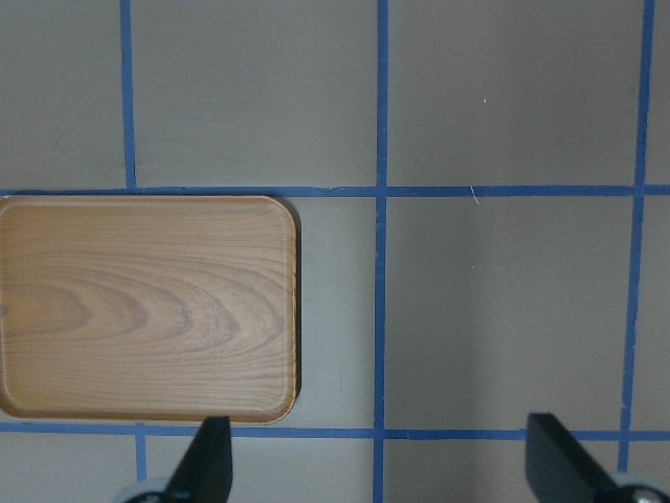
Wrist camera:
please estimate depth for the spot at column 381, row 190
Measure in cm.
Around 46.2 centimeters
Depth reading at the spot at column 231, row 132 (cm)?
Around 46.2 centimeters
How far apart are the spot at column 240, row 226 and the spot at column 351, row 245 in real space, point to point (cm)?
Around 10.9 centimeters
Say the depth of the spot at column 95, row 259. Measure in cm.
Around 47.5 centimeters
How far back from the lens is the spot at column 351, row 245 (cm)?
Around 46.7 centimeters
